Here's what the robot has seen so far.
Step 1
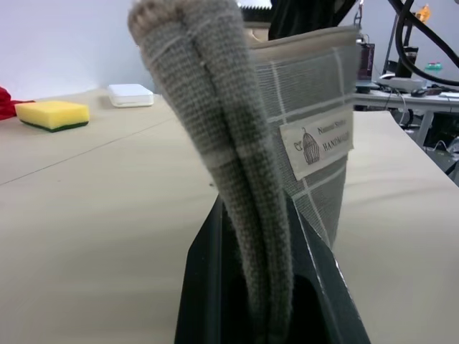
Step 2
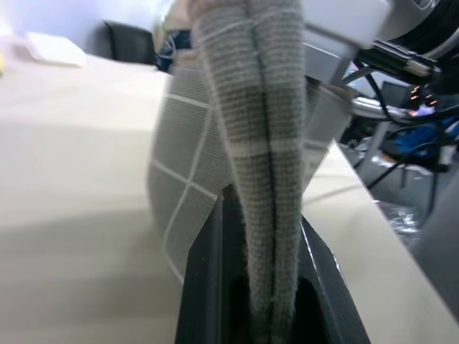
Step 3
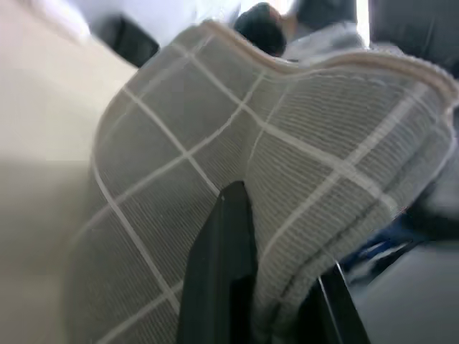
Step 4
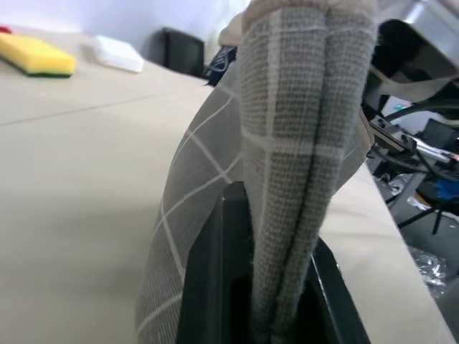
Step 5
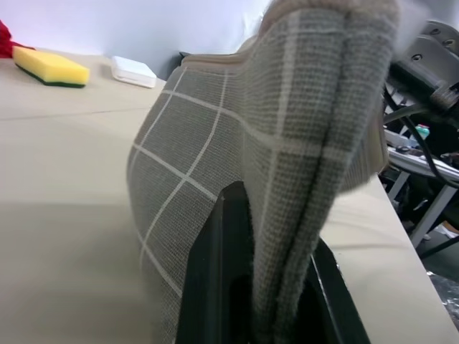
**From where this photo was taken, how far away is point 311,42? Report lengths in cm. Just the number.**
5.5

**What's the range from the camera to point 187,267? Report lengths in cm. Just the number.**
6.4

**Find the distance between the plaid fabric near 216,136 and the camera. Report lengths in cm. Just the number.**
11.4

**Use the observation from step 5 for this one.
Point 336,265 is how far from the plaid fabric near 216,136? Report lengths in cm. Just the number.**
6.7

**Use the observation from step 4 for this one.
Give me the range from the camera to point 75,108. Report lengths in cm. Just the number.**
33.4

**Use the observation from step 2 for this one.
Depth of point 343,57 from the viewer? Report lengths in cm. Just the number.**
9.4

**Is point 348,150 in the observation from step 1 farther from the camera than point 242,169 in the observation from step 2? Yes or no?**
yes

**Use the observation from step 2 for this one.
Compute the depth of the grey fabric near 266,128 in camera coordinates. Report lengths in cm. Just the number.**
5.7

